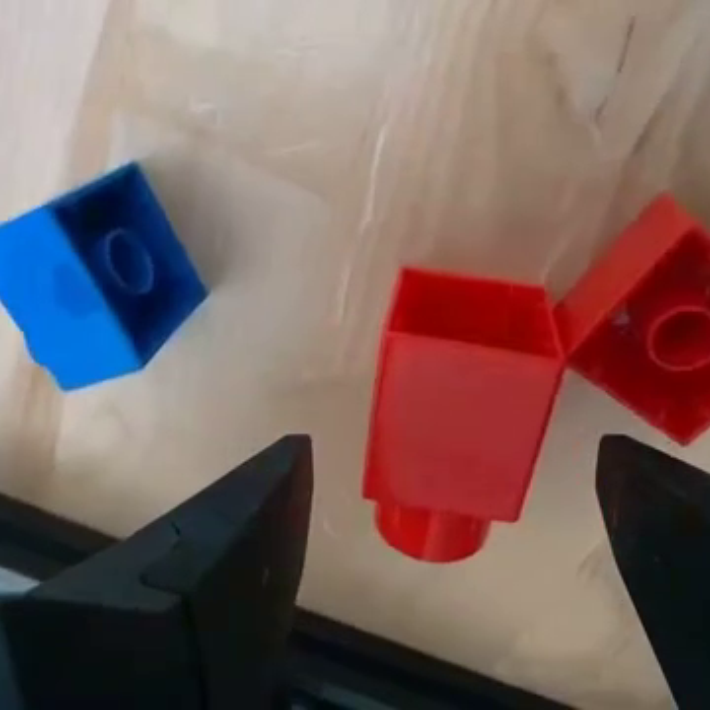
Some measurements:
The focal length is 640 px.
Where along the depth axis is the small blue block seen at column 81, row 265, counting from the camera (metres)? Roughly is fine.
approximately 0.11 m
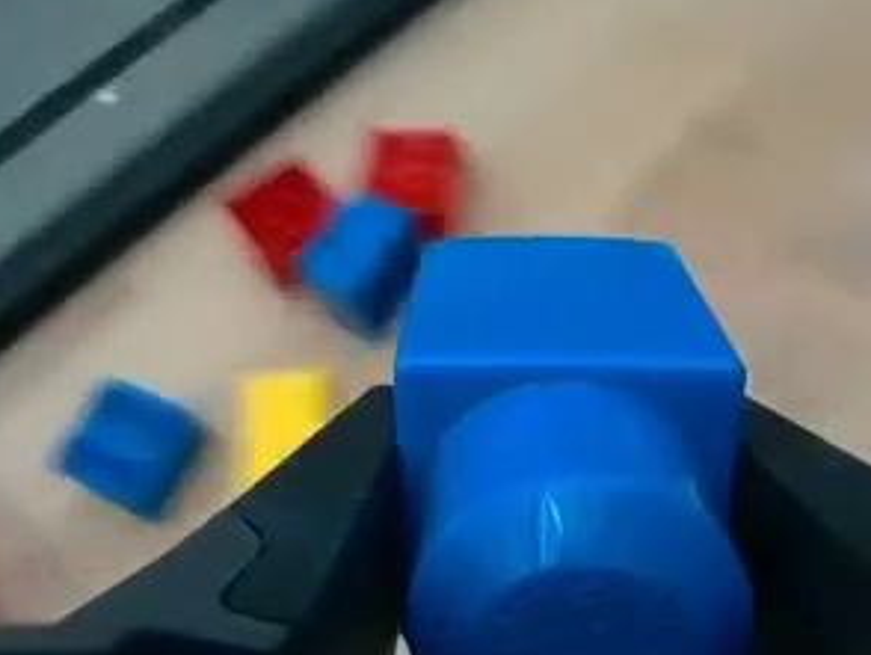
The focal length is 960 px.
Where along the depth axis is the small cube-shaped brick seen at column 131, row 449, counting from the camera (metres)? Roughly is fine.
approximately 0.28 m
